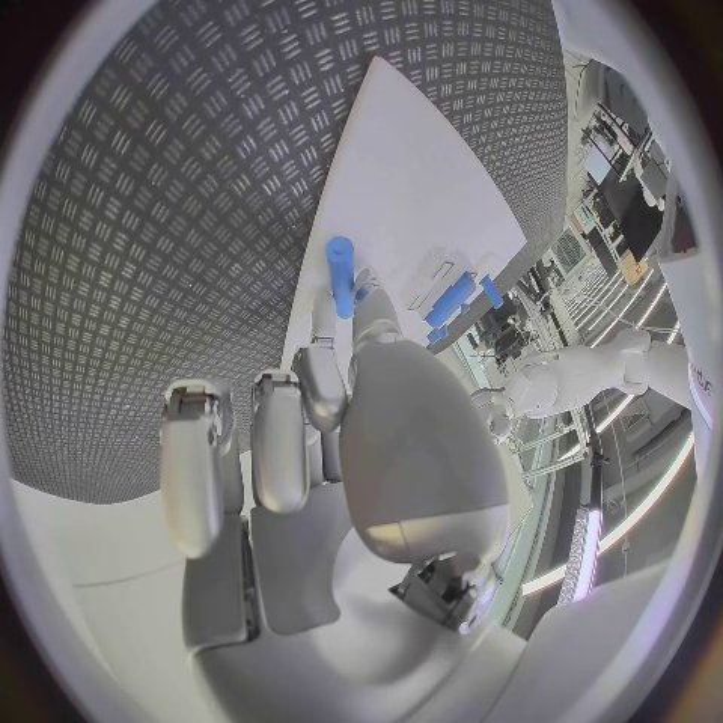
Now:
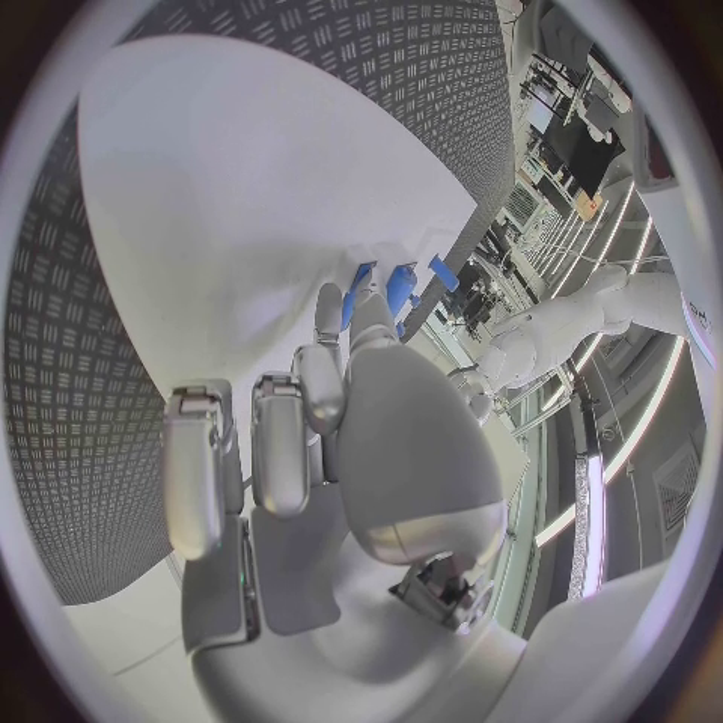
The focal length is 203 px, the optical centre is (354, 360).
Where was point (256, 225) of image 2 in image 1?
[402, 210]
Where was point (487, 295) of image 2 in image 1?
[521, 332]
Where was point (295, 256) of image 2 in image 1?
[410, 239]
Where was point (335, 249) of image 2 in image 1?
[430, 244]
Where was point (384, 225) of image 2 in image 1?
[461, 238]
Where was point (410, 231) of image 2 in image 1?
[475, 248]
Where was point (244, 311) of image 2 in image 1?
[371, 262]
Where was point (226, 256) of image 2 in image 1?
[381, 221]
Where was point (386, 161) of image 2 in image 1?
[474, 196]
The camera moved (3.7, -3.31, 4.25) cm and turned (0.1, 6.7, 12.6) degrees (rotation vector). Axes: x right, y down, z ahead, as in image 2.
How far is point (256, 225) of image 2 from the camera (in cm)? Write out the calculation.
In image 1: (402, 210)
Lens distortion: too large to triangulate
Depth ~ 6.5 cm
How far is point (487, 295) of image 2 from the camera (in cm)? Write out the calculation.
In image 1: (521, 332)
Lens distortion: too large to triangulate
Depth ~ 163.0 cm
